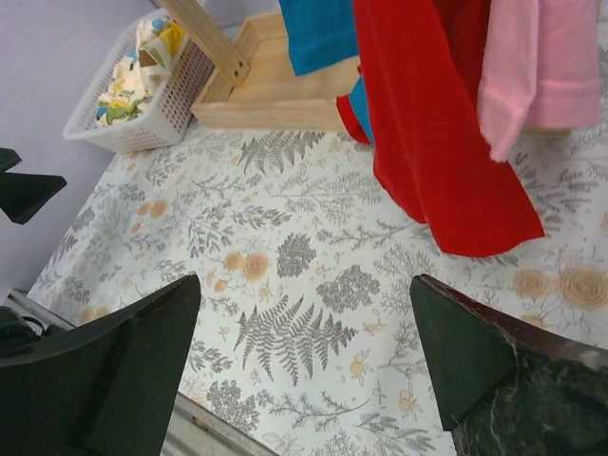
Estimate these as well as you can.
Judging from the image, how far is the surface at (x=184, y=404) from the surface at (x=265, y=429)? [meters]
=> 0.122 meters
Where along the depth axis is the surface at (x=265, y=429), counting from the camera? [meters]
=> 0.395 meters
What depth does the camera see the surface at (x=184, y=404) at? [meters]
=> 0.454 meters
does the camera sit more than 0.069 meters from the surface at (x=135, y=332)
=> Yes
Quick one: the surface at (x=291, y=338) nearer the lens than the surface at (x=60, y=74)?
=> Yes
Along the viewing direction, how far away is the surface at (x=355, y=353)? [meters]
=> 0.390 meters
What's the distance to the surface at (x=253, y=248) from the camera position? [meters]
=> 0.517 meters
